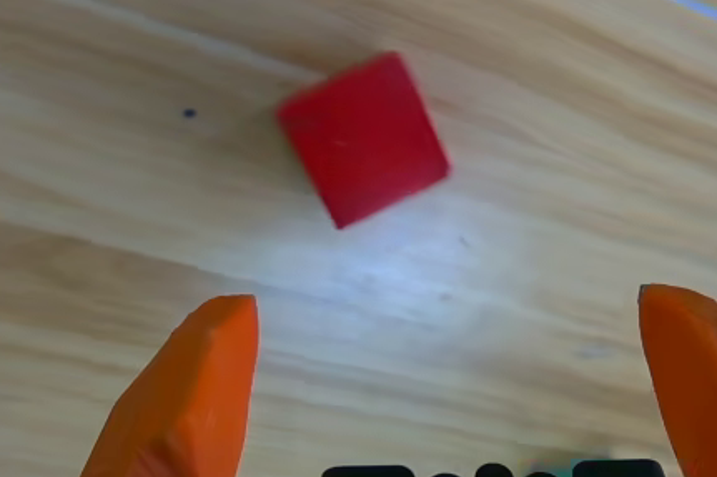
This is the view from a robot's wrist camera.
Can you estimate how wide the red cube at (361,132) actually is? The span of the red cube at (361,132) from edge to edge is 39 mm.
